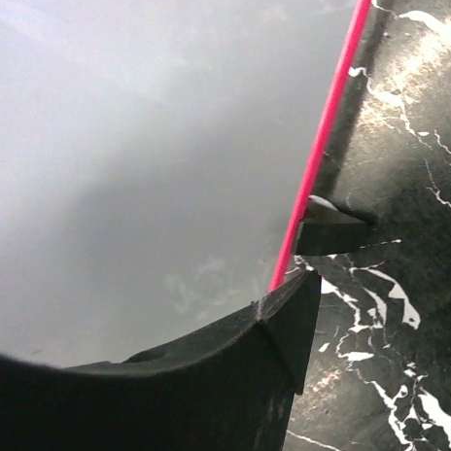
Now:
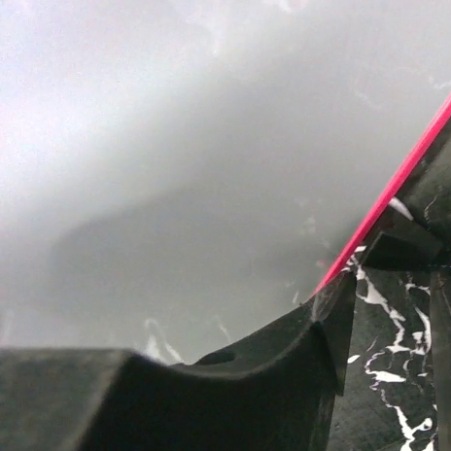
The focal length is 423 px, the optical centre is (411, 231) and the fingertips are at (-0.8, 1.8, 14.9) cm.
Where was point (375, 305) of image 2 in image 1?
[329, 294]
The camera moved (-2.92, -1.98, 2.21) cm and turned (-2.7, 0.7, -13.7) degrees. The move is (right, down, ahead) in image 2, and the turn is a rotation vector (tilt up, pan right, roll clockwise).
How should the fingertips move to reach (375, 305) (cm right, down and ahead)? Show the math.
In image 1: (329, 294)
Lens distortion: small
Without the rotation = (329, 294) rotated by (2.7, -0.7, 13.7) degrees = (314, 252)
Parallax in x = 314 − 375 = -61 px
Pixels from centre = 314 − 411 = -97 px
Depth = (focal length × move right − pixels from centre × move ahead) / parallax = (423 × (-2.92) − (-97) × 2.21) / (-61) = (-1235.16 − (-214.37)) / (-61) = -1020.79 / (-61) = 16.7 cm
Right of the camera = (x − centre x) × depth / focal length = (375 − 411) × 16.7 / 423 = -1.4 cm
Down from the camera = (y − centre y) × depth / focal length = (305 − 231) × 16.7 / 423 = 2.9 cm
Offset = (right, down, depth) − fingertips = (-1.4, 2.9, 16.7) − (-0.8, 1.8, 14.9) = (-0.6, 1.1, 1.8) cm
Is that point where the fingertips would close? no
